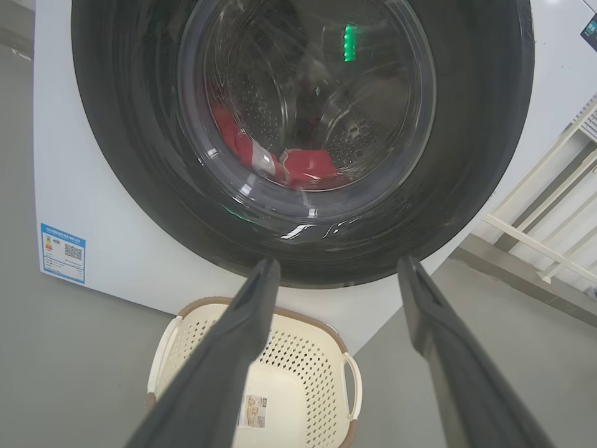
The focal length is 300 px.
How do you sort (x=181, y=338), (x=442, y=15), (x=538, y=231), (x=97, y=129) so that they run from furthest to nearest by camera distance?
(x=538, y=231) → (x=181, y=338) → (x=97, y=129) → (x=442, y=15)

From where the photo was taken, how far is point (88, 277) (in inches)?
22.32

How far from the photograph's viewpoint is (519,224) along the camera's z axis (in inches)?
60.39

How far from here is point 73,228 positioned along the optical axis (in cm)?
51.2

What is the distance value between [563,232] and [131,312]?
6.463ft

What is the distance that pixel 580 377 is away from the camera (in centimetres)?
106.1

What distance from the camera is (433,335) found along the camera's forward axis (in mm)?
68

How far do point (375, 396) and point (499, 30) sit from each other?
70.4cm

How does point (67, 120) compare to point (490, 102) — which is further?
point (67, 120)

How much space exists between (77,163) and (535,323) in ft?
5.709

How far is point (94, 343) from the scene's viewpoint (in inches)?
21.39

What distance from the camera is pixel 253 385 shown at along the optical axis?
0.571 m

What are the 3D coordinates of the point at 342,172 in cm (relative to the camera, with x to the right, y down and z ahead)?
(7.2, -8.3, 49.0)

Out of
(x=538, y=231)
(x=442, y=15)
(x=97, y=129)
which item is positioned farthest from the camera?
(x=538, y=231)

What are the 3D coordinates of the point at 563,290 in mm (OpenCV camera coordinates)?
(1539, 384, 1530)

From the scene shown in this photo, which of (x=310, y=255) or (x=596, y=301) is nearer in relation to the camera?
(x=310, y=255)

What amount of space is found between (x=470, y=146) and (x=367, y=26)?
7.15 inches

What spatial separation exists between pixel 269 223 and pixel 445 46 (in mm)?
304

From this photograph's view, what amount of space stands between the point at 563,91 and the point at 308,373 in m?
0.615

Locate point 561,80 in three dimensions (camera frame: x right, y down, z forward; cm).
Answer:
(31.2, -17.4, 32.1)

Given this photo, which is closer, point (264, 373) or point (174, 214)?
point (174, 214)

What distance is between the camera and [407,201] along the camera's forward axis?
1.275 ft

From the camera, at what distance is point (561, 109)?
0.337m
